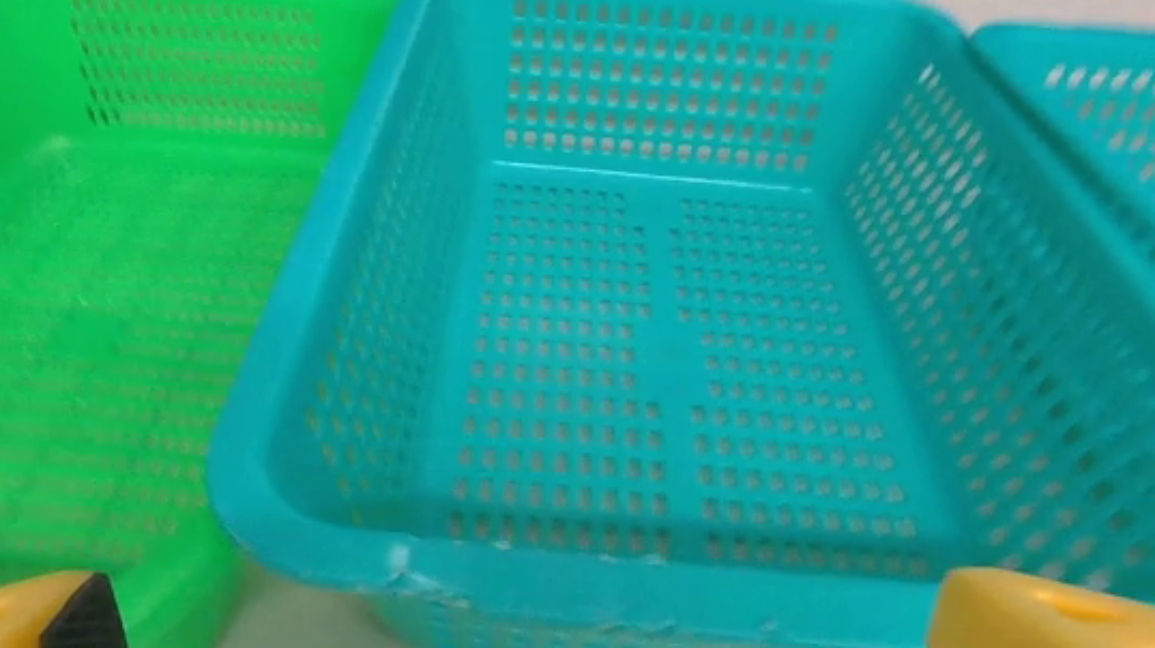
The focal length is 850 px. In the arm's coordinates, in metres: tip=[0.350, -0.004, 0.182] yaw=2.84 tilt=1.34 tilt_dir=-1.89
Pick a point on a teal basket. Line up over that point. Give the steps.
Teal basket: pixel (1106, 91)
Going straight down, the gripper lands: below the image
Gap right in the image ≈ 0.276 m
Gap up in the image ≈ 0.310 m
Image right, in the arm's axes = (cos(yaw), sin(yaw)) = (cos(2.84), sin(2.84)) = (-0.955, 0.297)
Image up, in the arm's axes = (-sin(yaw), cos(yaw)) = (-0.297, -0.955)
Move = gap right * image right + gap up * image up = 0.276 * (-0.955, 0.297) + 0.310 * (-0.297, -0.955) = (-0.356, -0.214) m
New position = tip + move = (0.350, -0.004) + (-0.356, -0.214) = (-0.006, -0.218) m
Distance to move = sqrt((-0.356)^2 + (-0.214)^2) = 0.415 m
Lined up before the move (within 0.02 m)? 0.415 >= 0.02, so no
